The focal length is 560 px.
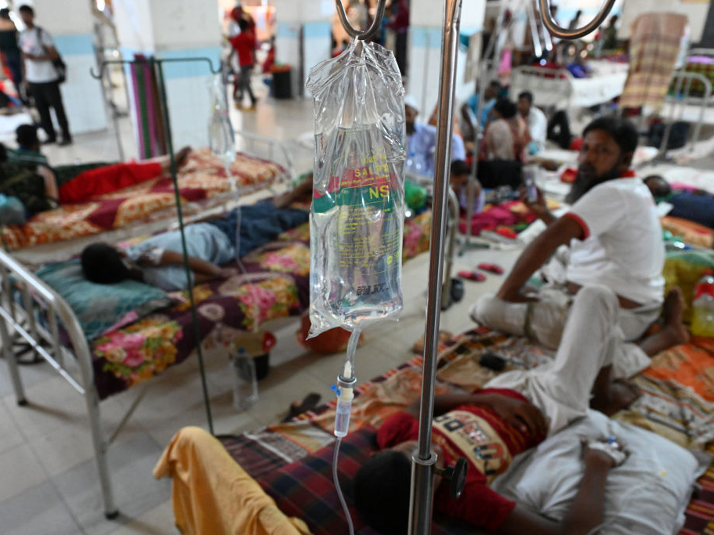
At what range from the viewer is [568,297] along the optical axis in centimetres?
266

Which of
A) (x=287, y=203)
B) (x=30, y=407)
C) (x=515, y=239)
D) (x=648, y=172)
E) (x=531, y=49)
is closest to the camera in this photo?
(x=30, y=407)

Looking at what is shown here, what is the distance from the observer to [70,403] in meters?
2.73

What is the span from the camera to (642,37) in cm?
648

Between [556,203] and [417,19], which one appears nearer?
[556,203]

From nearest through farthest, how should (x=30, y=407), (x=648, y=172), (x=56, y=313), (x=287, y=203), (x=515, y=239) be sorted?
(x=56, y=313) < (x=30, y=407) < (x=287, y=203) < (x=515, y=239) < (x=648, y=172)

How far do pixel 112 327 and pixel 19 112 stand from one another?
662 cm

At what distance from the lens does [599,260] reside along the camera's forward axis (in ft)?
8.53

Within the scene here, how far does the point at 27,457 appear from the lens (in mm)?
2382

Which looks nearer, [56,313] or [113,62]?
[56,313]

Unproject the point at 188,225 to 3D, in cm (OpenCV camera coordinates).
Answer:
(-96, -24, 321)

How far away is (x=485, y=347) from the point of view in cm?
270

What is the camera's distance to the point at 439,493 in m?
1.57

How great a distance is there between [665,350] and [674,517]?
116cm

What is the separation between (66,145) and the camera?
6.82 metres

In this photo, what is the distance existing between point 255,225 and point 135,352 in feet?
4.27

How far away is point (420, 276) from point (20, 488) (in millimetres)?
2673

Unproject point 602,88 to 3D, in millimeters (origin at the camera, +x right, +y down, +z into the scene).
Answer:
(3546, -2583, 8168)

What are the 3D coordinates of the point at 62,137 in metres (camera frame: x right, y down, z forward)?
(-3.60, -1.59, 6.89)

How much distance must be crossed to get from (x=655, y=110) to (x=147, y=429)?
6996 mm

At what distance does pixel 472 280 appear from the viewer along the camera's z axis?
3.95 metres

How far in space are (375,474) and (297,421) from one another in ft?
2.91

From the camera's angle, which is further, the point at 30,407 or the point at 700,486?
the point at 30,407
